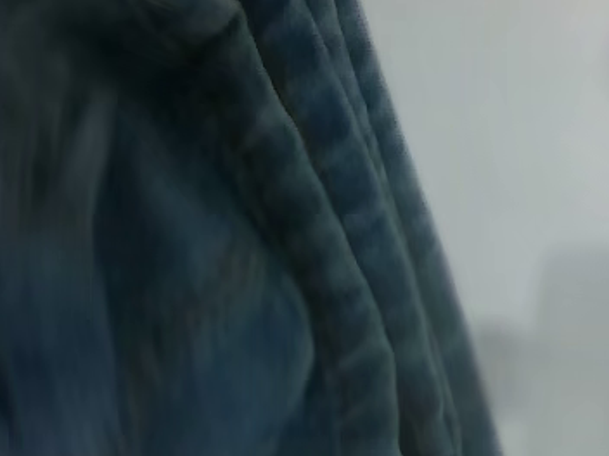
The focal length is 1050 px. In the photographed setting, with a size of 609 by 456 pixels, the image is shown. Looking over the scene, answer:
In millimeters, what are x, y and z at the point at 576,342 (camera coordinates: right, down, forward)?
(68, 29, 261)

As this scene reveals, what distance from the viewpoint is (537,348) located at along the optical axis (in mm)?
263

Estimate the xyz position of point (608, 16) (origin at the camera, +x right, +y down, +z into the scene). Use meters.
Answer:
(0.073, -0.051, 0.259)

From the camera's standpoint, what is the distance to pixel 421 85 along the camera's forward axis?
10.55 inches

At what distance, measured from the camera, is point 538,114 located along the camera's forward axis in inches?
10.32

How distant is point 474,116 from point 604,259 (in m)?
0.048

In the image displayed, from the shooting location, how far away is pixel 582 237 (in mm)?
260

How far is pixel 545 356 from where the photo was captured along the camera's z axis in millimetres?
263

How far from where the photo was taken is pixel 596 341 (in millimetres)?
260

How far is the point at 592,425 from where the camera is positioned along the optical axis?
261 mm

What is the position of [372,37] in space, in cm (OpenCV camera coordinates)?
(1.7, -4.8, 27.0)

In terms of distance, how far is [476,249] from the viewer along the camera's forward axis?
0.266 m

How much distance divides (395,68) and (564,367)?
0.285 ft

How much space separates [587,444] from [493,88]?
3.64 inches

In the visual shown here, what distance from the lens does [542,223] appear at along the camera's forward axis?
0.262 metres
